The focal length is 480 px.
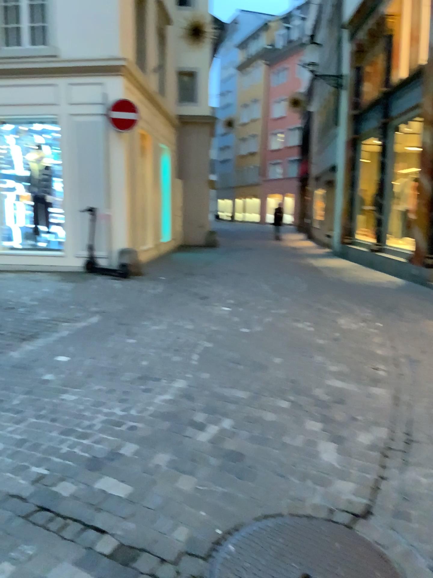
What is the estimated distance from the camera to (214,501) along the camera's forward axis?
2.16 meters

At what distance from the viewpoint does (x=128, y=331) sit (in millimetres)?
4789

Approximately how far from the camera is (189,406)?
309cm

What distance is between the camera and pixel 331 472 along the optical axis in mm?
2400

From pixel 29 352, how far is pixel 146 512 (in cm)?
257

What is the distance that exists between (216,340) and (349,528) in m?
2.56

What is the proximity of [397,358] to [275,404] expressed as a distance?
4.88 feet

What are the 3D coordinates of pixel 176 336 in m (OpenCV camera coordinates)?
(-0.38, 0.51, 4.62)

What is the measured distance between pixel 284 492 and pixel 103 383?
167 cm

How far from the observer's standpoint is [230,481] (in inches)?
90.9

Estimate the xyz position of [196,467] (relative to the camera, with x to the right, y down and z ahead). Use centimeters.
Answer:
(-10, 92, 241)

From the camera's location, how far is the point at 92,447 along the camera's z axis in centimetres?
256

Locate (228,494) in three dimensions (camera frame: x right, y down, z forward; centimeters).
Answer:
(6, 97, 221)

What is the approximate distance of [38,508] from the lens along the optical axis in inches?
81.3

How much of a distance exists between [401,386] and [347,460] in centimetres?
122

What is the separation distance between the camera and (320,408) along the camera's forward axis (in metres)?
3.10

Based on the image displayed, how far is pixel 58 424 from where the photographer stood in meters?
2.83
